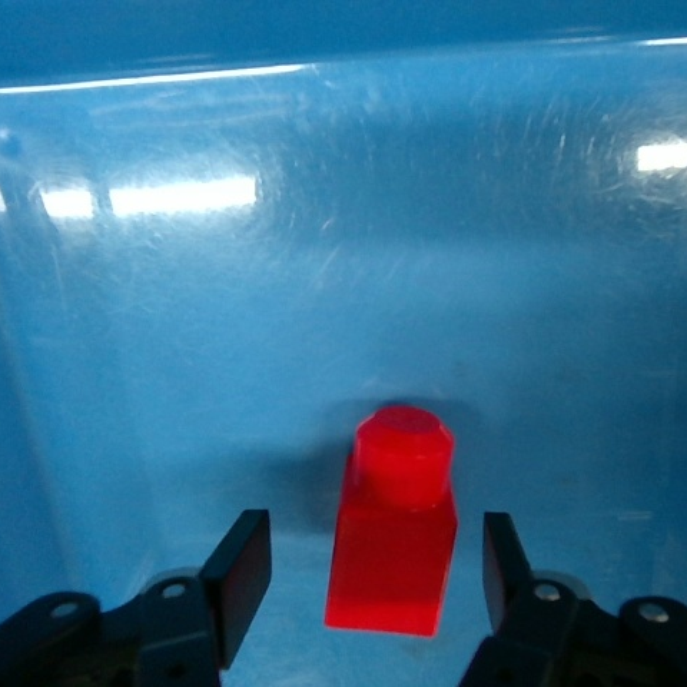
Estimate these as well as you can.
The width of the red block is 1.2 inches.
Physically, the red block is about 2.4 inches in length.
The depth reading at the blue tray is 6.3 inches.
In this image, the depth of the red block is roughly 5.7 inches.
